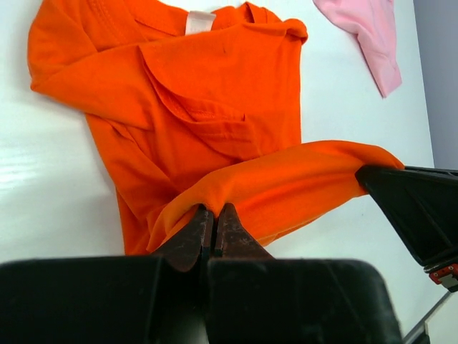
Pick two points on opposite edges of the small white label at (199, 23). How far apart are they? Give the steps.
Physical span ≈ 2.6 cm
Edges: (186, 22), (211, 25)
Span in the image = √((211 − 186)² + (25 − 22)²) = 25 px
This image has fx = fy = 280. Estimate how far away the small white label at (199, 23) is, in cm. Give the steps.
Depth = focal length × physical span / span in the image = 280 × 2.6 / 25 = 29.1 cm
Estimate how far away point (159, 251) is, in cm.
8.3
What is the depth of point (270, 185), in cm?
17.4
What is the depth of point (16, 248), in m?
0.194
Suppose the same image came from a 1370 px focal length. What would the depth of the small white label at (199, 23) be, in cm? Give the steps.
Depth = focal length × physical span / span in the image = 1370 × 2.6 / 25 = 142.5 cm
